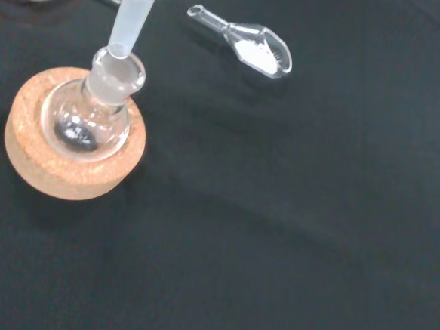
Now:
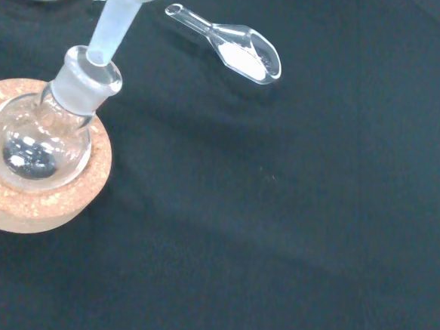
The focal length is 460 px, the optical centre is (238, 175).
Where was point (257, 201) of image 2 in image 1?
[271, 182]
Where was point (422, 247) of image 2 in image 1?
[423, 229]
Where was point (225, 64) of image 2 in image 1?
[240, 60]
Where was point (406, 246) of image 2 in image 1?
[408, 228]
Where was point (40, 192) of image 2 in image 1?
[87, 163]
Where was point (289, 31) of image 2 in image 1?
[298, 30]
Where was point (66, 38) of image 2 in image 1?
[102, 35]
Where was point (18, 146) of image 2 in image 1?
[68, 124]
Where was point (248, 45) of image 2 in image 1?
[262, 42]
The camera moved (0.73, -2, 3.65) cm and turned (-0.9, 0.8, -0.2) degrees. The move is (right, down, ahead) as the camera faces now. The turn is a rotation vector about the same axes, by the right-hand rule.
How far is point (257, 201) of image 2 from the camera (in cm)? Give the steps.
Same point in image 1: (271, 182)
Lens distortion: small
With the camera's turn undone = (271, 182) rotated by (0.9, -0.8, 0.2) degrees = (265, 175)
Disparity in y = 175 - 201 = -26 px
Pixels from centre = 175 - 175 = 0 px
Depth = (focal length * move down - pixels from centre * move ahead) / disparity = (460 * (-2) - 0 * 3.65) / (-26) = (-920 - 0) / (-26) = -920 / (-26) = 35.4 cm
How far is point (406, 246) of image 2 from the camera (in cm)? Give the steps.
Same point in image 1: (408, 228)
Lens distortion: small
With the camera's turn undone = (408, 228) rotated by (0.9, -0.8, 0.2) degrees = (400, 221)
Disparity in y = 221 - 246 = -25 px
Pixels from centre = 221 - 175 = 46 px
Depth = (focal length * move down - pixels from centre * move ahead) / disparity = (460 * (-2) - 46 * 3.65) / (-25) = (-920 - 167.9) / (-25) = -1087.9 / (-25) = 43.5 cm
